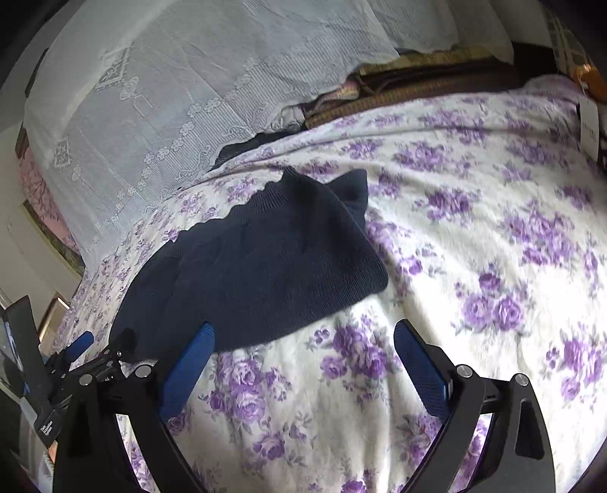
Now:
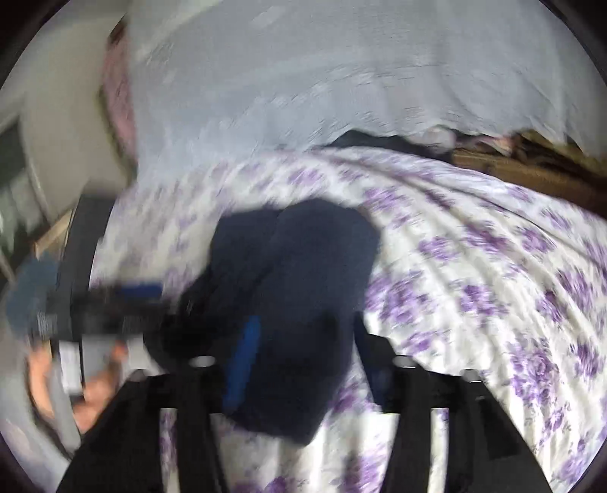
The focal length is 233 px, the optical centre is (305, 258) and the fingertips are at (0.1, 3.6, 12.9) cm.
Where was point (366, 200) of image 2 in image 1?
[228, 198]
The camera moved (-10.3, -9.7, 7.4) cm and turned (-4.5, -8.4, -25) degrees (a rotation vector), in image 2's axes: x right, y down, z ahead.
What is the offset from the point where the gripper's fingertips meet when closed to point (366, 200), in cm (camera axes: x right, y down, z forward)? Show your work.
In image 1: (228, 198)
Lens distortion: too large to triangulate
Depth ≈ 34.2 cm
Right of the camera ≈ 9.5 cm
Down from the camera ≈ -8.9 cm
Offset = (right, down, depth) - fingertips = (9.5, -8.9, 34.2) - (0.1, 3.6, 12.9) = (9.4, -12.5, 21.3) cm
Between the fingers? no
